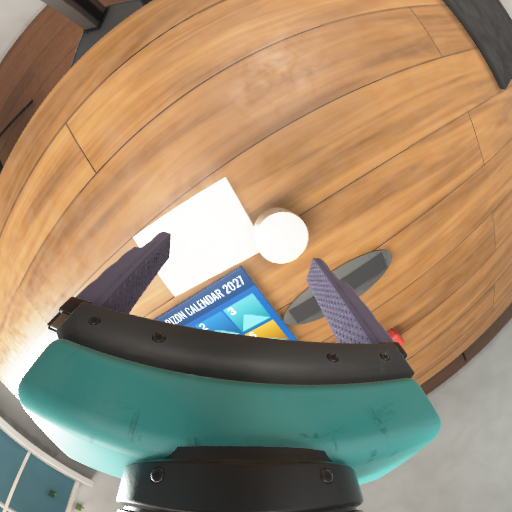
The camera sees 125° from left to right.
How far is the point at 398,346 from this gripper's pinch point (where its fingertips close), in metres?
0.147

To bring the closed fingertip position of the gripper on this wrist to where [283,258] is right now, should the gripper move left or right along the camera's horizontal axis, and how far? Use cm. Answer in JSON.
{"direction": "right", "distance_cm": 5.6}

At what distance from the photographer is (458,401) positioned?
1.601 meters

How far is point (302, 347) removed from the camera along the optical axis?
0.077m

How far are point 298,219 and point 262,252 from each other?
0.073 m

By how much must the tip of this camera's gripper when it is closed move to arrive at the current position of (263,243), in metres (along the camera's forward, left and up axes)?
(0.140, -0.025, 0.020)

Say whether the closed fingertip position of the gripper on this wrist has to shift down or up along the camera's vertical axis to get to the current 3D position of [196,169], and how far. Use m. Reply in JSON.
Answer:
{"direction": "up", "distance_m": 0.141}

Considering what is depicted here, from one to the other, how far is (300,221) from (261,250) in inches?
2.87

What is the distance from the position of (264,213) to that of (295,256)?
0.084m

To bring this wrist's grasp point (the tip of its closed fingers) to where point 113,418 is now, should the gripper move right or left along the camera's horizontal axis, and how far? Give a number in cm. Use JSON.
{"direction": "left", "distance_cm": 1.8}

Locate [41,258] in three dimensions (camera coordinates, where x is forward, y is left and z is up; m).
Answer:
(0.388, 0.505, -0.006)

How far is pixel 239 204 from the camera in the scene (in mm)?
375

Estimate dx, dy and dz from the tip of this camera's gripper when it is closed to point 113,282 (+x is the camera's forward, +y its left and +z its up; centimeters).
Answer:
(-10.3, 6.0, -1.2)

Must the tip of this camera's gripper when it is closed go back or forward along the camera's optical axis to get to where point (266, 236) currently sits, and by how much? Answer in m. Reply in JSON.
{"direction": "forward", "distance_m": 0.137}

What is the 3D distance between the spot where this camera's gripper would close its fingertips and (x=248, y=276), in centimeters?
21.1

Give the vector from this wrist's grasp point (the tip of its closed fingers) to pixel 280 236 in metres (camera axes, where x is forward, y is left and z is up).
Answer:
(0.139, -0.050, 0.030)

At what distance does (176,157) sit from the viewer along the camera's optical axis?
344 millimetres

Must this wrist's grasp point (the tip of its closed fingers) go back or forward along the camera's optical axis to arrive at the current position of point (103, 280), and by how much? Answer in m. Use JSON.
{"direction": "back", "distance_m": 0.103}

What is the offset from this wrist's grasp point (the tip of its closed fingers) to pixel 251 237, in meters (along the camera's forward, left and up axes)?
(0.189, -0.006, 0.033)

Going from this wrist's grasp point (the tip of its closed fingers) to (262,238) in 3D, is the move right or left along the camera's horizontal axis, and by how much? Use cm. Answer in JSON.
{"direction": "right", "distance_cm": 2.3}
